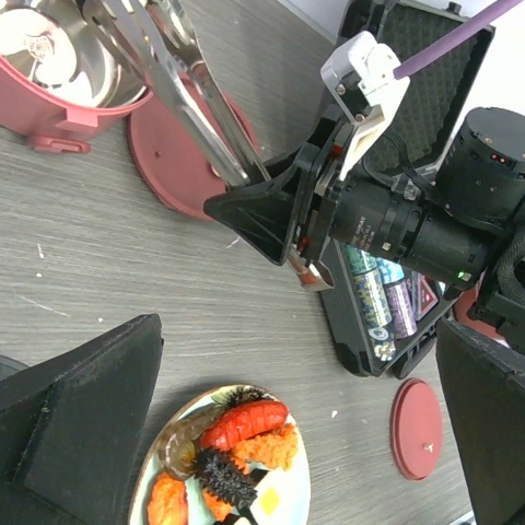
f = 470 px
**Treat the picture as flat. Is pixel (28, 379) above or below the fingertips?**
Below.

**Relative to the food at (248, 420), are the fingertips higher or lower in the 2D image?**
Higher.

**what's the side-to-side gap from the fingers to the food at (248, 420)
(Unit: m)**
0.047 m to the left.

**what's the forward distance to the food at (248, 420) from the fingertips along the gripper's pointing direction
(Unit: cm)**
8.0 cm.

